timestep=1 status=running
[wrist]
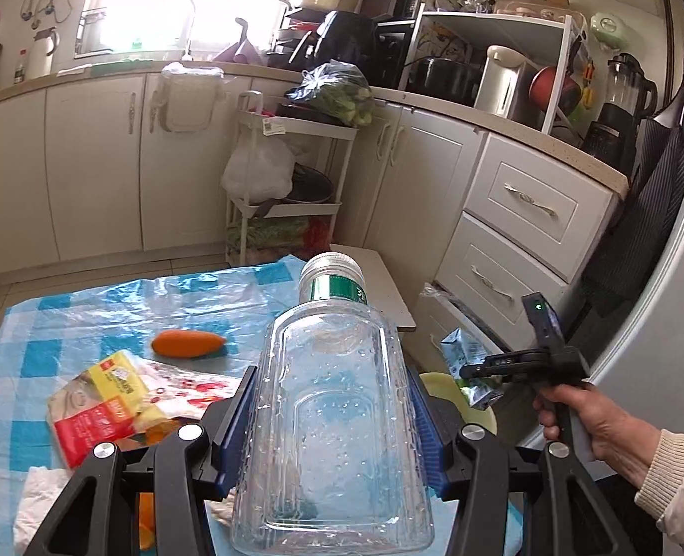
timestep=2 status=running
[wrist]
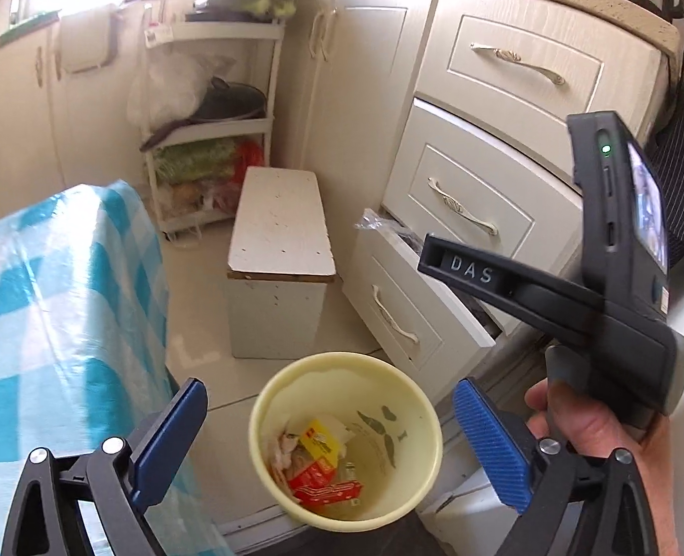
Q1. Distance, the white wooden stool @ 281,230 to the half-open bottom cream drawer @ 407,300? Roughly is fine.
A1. 247 millimeters

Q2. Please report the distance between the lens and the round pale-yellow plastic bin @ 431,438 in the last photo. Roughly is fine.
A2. 318 millimeters

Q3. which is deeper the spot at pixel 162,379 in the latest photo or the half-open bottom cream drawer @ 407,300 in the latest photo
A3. the half-open bottom cream drawer @ 407,300 in the latest photo

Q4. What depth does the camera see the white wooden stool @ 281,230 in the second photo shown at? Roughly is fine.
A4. 532 millimeters

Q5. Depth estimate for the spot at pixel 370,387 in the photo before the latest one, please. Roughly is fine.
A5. 98 millimeters

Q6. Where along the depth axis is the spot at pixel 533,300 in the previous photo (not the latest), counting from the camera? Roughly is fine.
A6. 338 millimeters

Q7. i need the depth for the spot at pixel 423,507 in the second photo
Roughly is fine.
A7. 444 millimeters

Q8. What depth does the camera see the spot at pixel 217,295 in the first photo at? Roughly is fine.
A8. 387 millimeters

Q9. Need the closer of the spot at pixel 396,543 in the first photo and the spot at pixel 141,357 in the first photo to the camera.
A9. the spot at pixel 396,543 in the first photo

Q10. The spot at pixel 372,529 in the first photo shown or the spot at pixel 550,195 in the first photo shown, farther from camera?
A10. the spot at pixel 550,195 in the first photo shown

